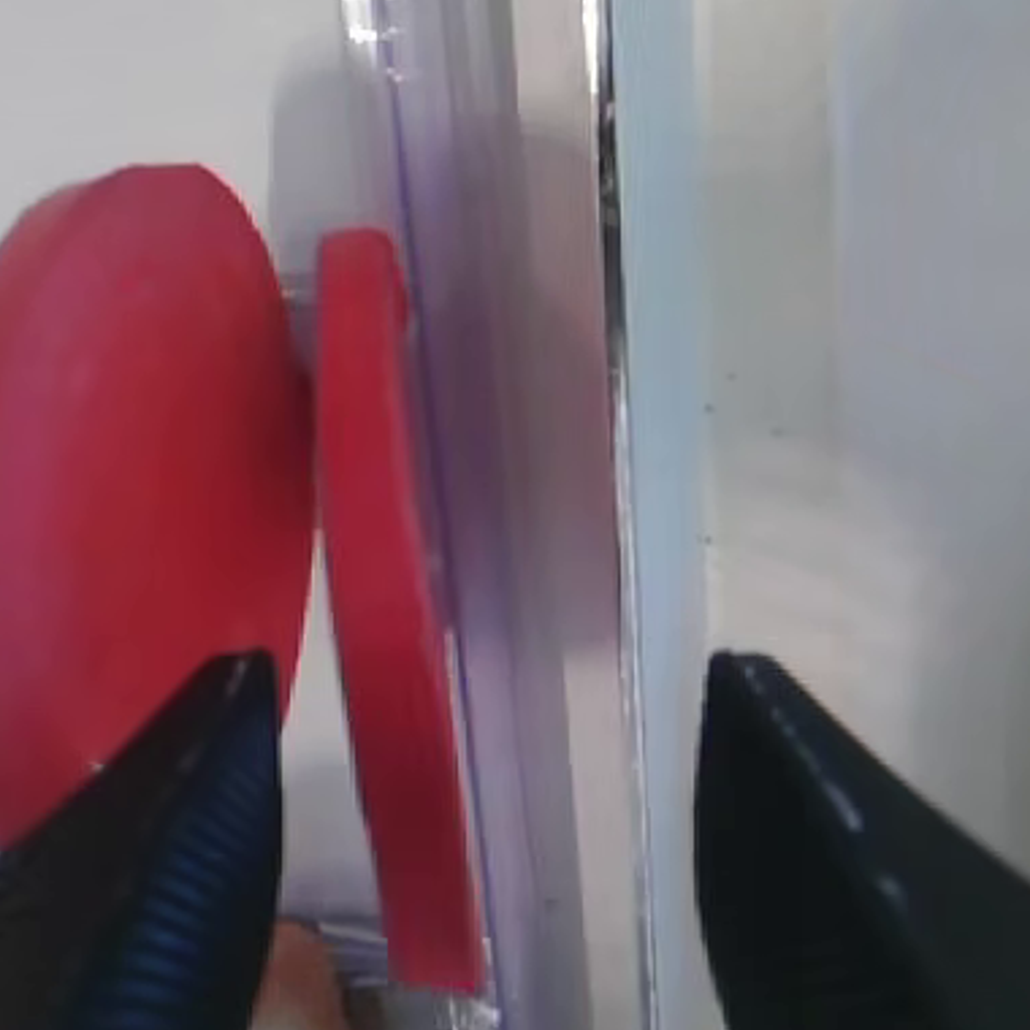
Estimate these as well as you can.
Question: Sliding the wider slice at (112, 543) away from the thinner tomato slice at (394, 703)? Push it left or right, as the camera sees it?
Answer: left

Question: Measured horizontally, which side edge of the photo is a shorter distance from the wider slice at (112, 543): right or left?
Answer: left

